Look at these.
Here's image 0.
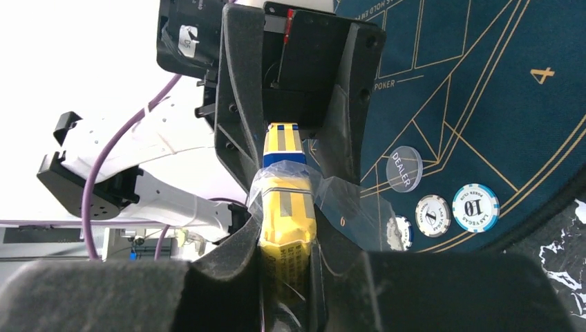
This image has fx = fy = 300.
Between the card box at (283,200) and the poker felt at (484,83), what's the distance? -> A string stretched from the card box at (283,200) to the poker felt at (484,83) would measure 23.5 centimeters.
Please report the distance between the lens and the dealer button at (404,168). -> Along the camera's viewing axis, the dealer button at (404,168) is 32.5 centimeters out.
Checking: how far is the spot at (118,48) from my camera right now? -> The spot at (118,48) has a depth from the camera of 65.3 centimeters.
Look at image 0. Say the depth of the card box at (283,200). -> Seen from the camera, the card box at (283,200) lies at a depth of 10.4 centimeters.
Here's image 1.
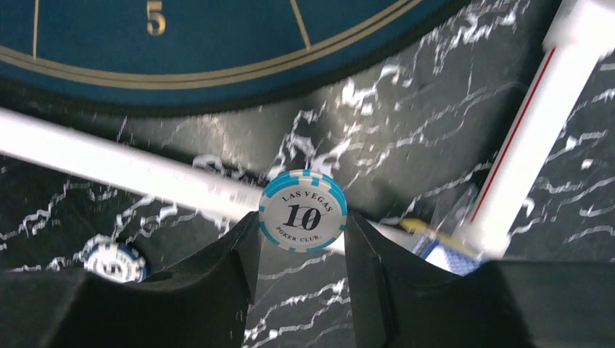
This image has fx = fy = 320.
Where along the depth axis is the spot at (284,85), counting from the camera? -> The spot at (284,85) appears at a camera distance of 19.9 centimeters.
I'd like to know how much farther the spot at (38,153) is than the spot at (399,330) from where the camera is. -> From the viewpoint, the spot at (38,153) is farther than the spot at (399,330) by approximately 12.4 centimeters.
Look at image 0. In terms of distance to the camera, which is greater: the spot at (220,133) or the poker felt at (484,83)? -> Out of the spot at (220,133) and the poker felt at (484,83), the one further from the camera is the poker felt at (484,83).
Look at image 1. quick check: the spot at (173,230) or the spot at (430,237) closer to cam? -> Of the spot at (173,230) and the spot at (430,237), the one in front from the camera's view is the spot at (430,237).
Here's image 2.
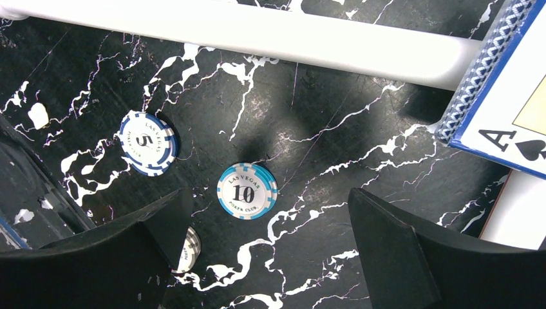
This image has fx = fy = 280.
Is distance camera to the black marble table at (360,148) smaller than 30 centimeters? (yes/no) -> yes
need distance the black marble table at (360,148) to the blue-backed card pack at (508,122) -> Taking depth into account, the black marble table at (360,148) and the blue-backed card pack at (508,122) are 8.0 centimeters apart.
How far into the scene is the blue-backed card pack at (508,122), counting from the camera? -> Relative to the camera, the blue-backed card pack at (508,122) sits at a depth of 11.3 centimeters.
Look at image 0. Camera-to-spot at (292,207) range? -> The photo places the spot at (292,207) at a depth of 10.1 centimeters.
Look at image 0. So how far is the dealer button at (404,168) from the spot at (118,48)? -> The real-world distance between the dealer button at (404,168) and the spot at (118,48) is approximately 65.9 centimeters.
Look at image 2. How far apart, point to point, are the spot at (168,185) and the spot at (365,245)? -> From the spot at (168,185) to the spot at (365,245) it is 15.8 centimeters.
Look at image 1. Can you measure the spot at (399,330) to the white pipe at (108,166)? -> The spot at (399,330) and the white pipe at (108,166) are 19.2 centimeters apart.
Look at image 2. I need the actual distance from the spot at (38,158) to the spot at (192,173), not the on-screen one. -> The spot at (38,158) and the spot at (192,173) sit about 14.5 centimeters from each other.
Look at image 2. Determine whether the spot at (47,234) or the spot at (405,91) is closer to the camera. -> Checking the spot at (47,234) against the spot at (405,91), the one with less depth is the spot at (405,91).
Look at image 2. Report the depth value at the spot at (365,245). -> Relative to the camera, the spot at (365,245) sits at a depth of 12.4 centimeters.
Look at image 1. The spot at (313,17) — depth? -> The spot at (313,17) is at a depth of 18.7 centimeters.
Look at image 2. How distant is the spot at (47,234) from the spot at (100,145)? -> The straight-line distance between the spot at (100,145) and the spot at (47,234) is 12.7 centimeters.
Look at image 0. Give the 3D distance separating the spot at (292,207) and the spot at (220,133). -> Taking depth into account, the spot at (292,207) and the spot at (220,133) are 12.0 centimeters apart.
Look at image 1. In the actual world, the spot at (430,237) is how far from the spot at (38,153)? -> The distance of the spot at (430,237) from the spot at (38,153) is about 23.4 centimeters.
